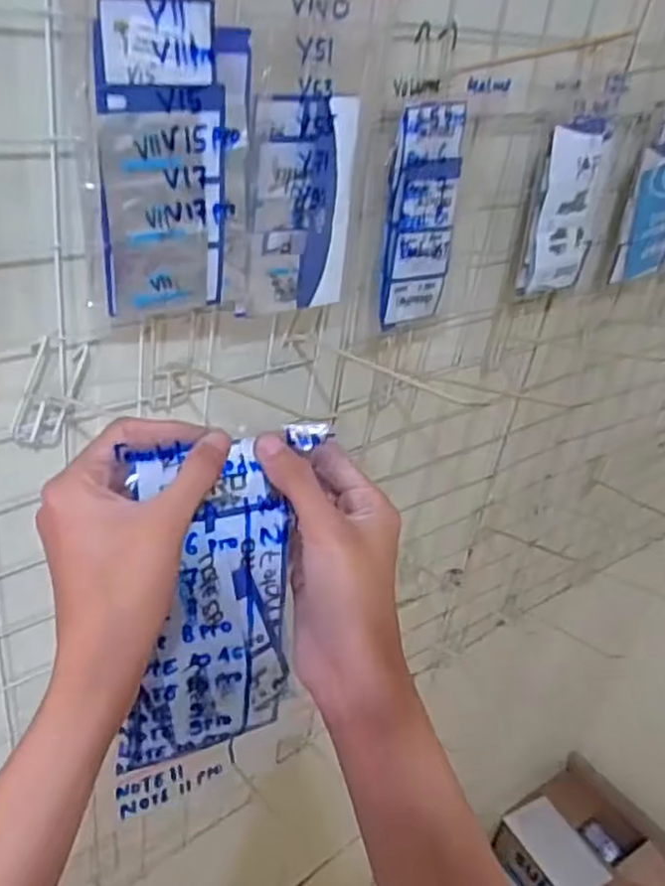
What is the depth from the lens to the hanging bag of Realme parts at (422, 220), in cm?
55.3
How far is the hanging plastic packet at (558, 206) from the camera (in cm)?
66.0
